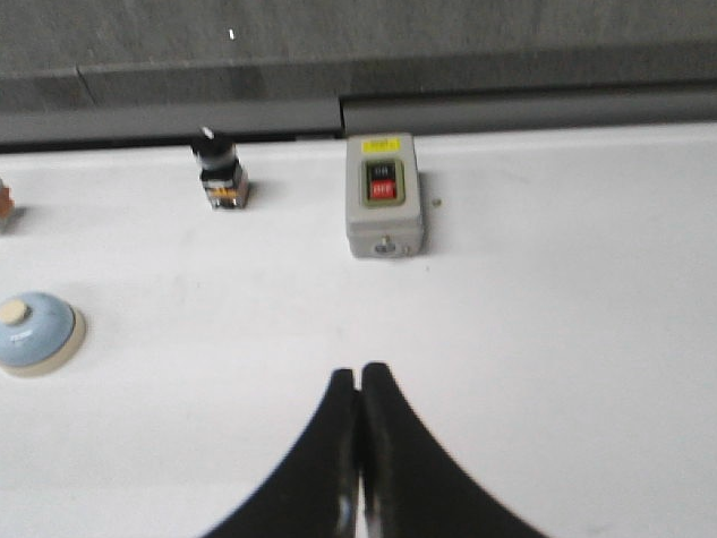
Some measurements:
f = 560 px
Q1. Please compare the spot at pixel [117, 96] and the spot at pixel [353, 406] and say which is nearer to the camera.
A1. The spot at pixel [353, 406] is the nearer one.

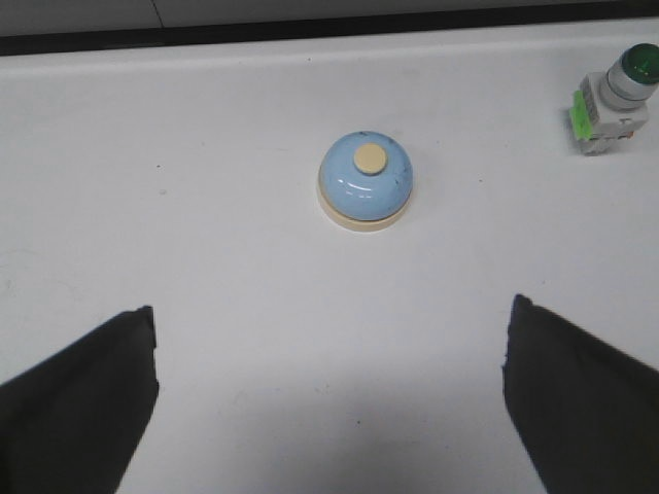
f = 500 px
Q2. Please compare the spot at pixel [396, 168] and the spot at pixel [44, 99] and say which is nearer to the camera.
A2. The spot at pixel [396, 168] is the nearer one.

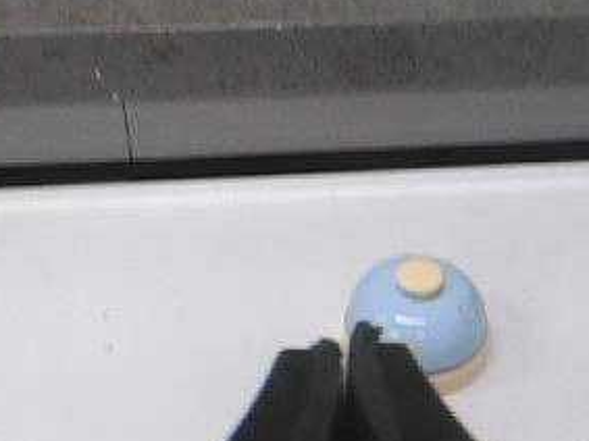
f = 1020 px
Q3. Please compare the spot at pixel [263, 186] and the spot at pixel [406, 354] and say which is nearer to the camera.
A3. The spot at pixel [406, 354] is the nearer one.

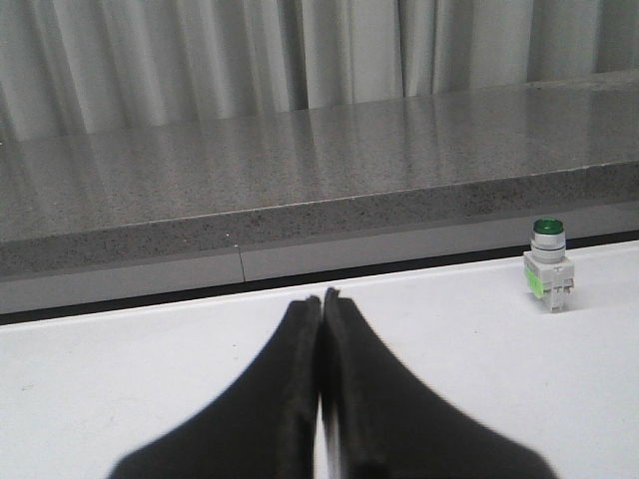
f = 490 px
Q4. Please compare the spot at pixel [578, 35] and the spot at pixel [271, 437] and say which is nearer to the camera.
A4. The spot at pixel [271, 437] is the nearer one.

